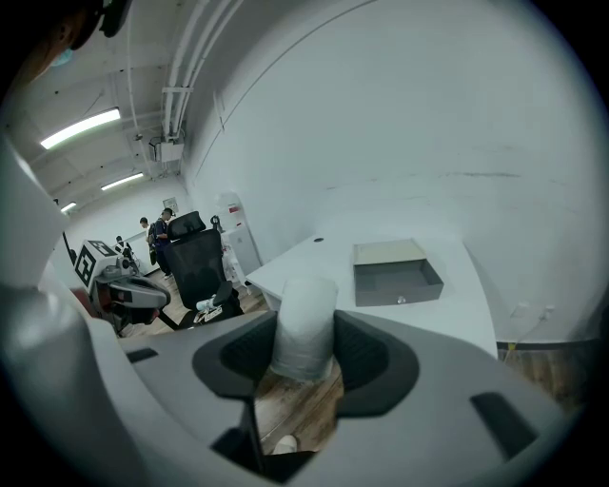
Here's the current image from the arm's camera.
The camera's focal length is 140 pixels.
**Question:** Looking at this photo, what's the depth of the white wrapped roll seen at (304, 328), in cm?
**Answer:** 8.4 cm

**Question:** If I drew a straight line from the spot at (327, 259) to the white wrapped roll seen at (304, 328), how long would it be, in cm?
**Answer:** 57.7 cm

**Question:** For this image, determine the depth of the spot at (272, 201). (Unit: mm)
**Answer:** 1214 mm

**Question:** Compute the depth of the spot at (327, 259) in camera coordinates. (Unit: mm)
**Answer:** 651 mm

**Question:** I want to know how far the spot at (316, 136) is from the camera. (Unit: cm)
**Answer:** 73.8 cm

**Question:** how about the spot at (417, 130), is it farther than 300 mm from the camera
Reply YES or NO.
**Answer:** YES

